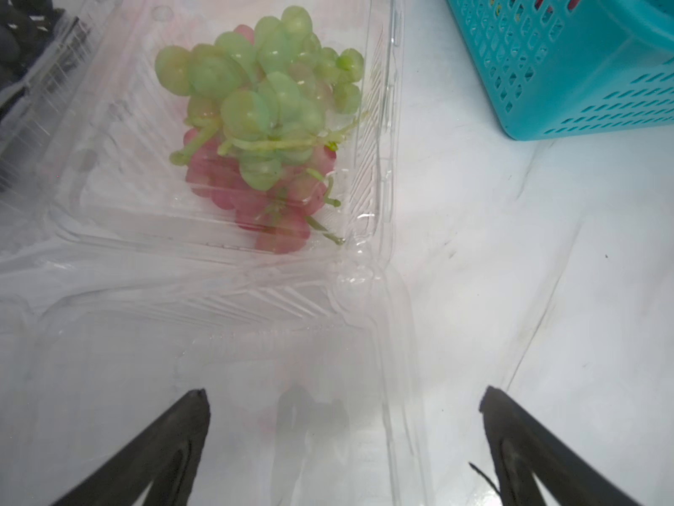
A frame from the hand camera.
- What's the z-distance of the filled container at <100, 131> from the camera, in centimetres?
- around 17.7 cm
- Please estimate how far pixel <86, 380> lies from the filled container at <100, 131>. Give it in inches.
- around 5.3 in
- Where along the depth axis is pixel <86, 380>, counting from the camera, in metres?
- around 0.140 m
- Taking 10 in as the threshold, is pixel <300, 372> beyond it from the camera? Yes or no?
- no
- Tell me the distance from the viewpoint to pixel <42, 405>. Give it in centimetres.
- around 13.6 cm
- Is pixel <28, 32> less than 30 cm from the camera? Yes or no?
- yes
